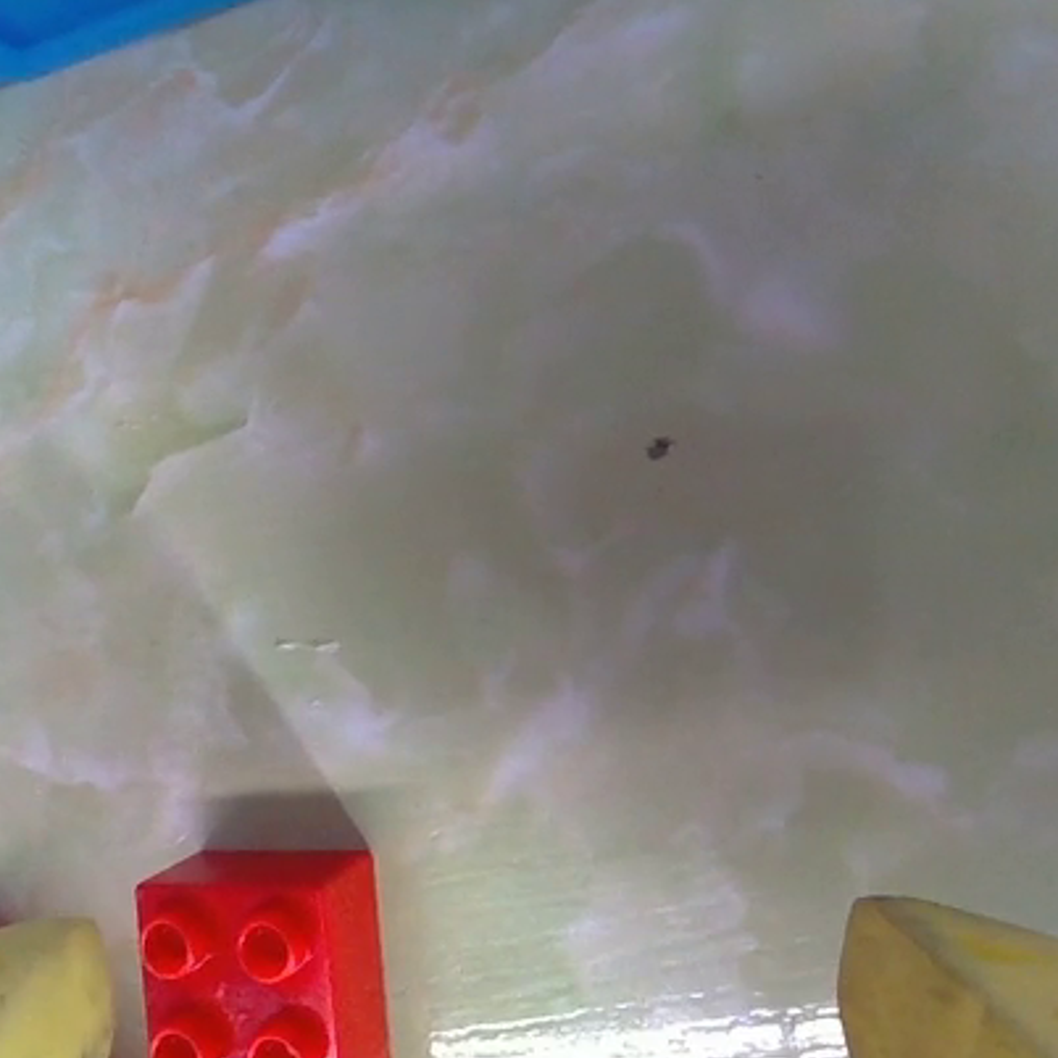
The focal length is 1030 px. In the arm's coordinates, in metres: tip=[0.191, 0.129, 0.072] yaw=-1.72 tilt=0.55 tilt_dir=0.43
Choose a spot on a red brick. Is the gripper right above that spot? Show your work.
Red brick: at (264, 1017)
Going straight down, the gripper lands at: (607, 806)
Error right in the picture ≈ -0.046 m
Error up in the picture ≈ -0.028 m
Picture right, in the arm's axes = (cos(yaw), sin(yaw)) = (cos(-1.72), sin(-1.72)) = (-0.149, -0.989)
Picture up, in the arm's axes = (-sin(yaw), cos(yaw)) = (0.989, -0.149)
Move = error right × picture right + error up × picture up = -0.046 × (-0.149, -0.989) + (-0.028) × (0.989, -0.149) = (-0.021, 0.050) m
Goal = tip + move = (0.191, 0.129) + (-0.021, 0.050) = (0.170, 0.179) m
Length of the move = √((-0.021)² + 0.050²) = 0.054 m
Lined up (within 0.02 m)? 0.054 ≥ 0.02, so no
